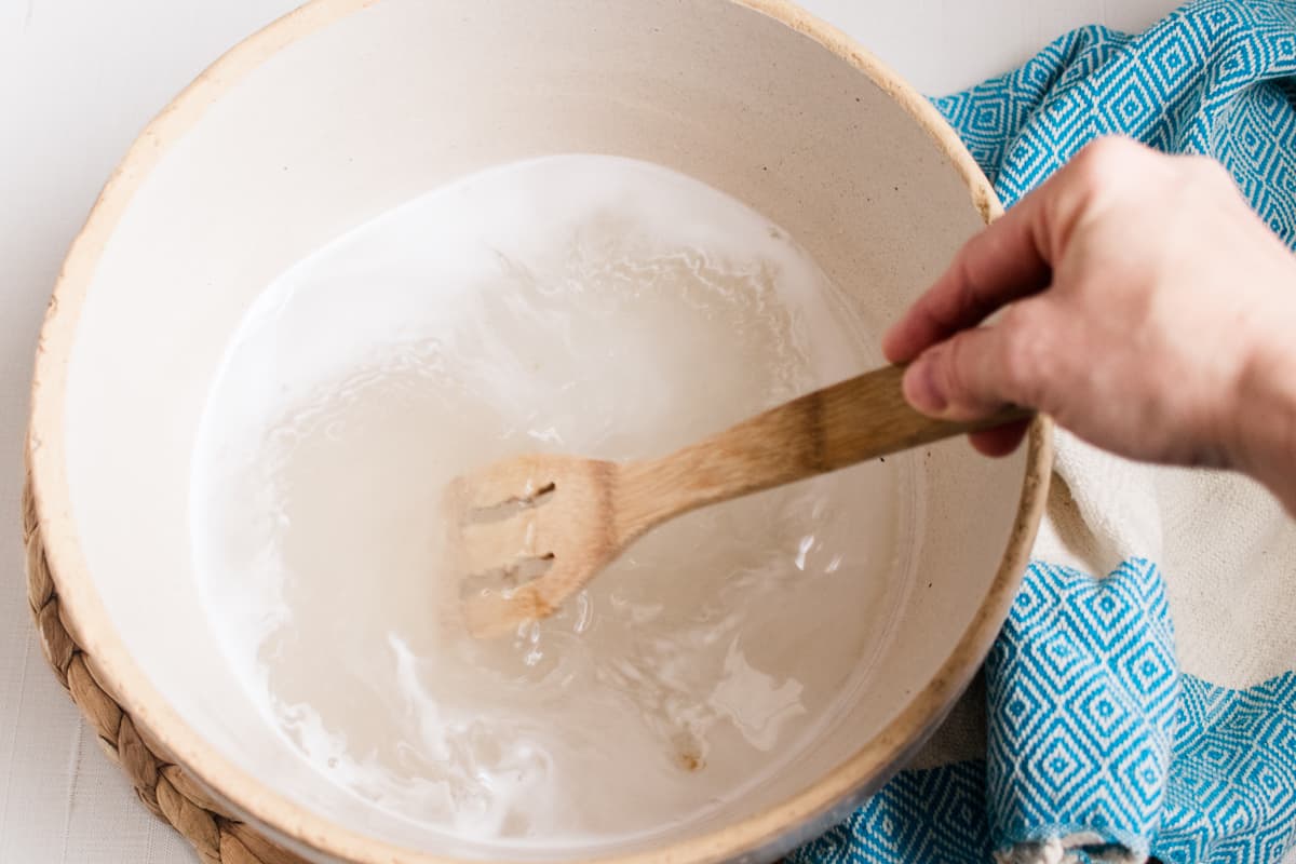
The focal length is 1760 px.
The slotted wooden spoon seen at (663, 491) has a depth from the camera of 64.8 centimeters.
